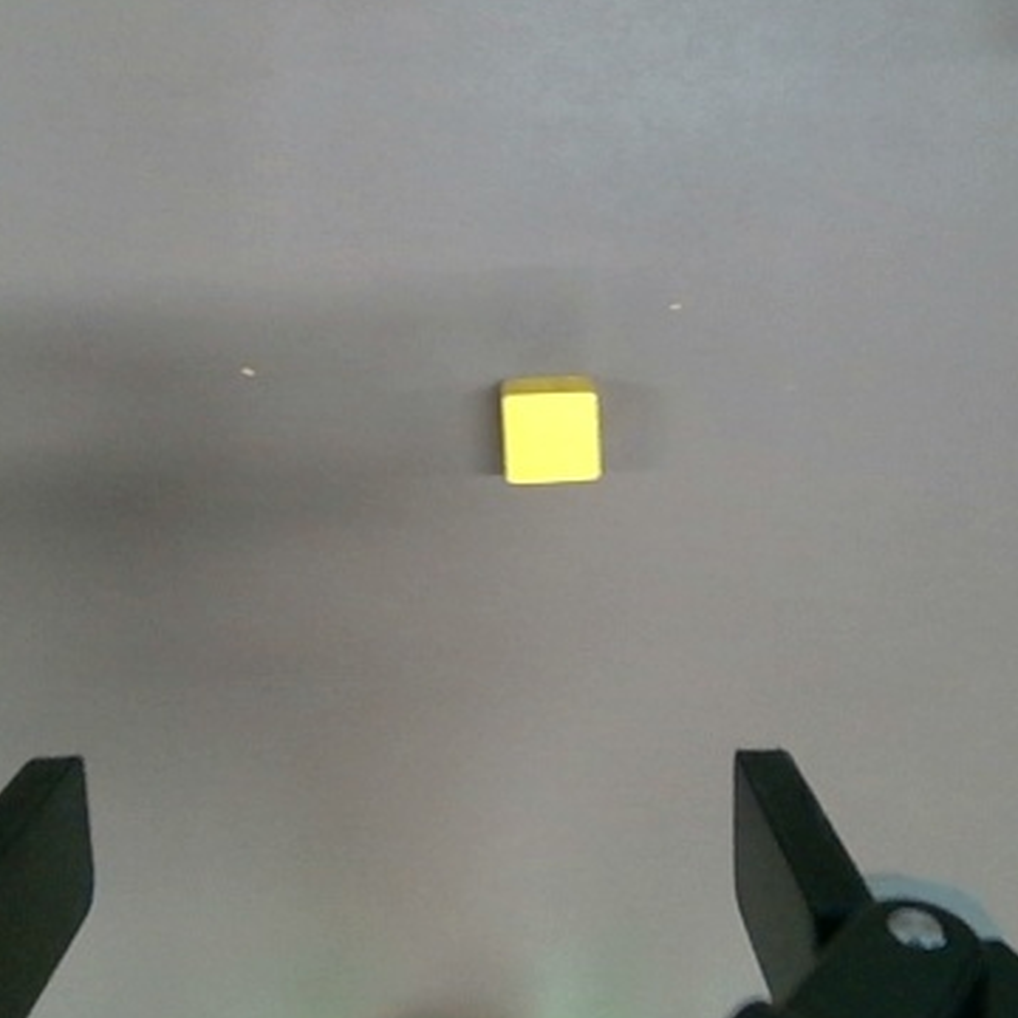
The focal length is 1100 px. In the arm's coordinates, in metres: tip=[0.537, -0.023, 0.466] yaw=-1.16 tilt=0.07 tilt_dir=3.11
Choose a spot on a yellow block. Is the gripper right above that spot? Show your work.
Yellow block: pixel (550, 411)
Where the gripper would land: (480, 336)
Error right in the image ≈ 0.037 m
Error up in the image ≈ -0.035 m
Image right, in the arm's axes = (cos(yaw), sin(yaw)) = (cos(-1.16), sin(-1.16)) = (0.399, -0.917)
Image up, in the arm's axes = (-sin(yaw), cos(yaw)) = (0.917, 0.399)
Move = error right × image right + error up × image up = 0.037 × (0.399, -0.917) + (-0.035) × (0.917, 0.399) = (-0.017, -0.048) m
New position = tip + move = (0.537, -0.023) + (-0.017, -0.048) = (0.520, -0.071) m
Distance to move = √((-0.017)² + (-0.048)²) = 0.051 m
Lined up (within 0.02 m)? 0.051 ≥ 0.02, so no
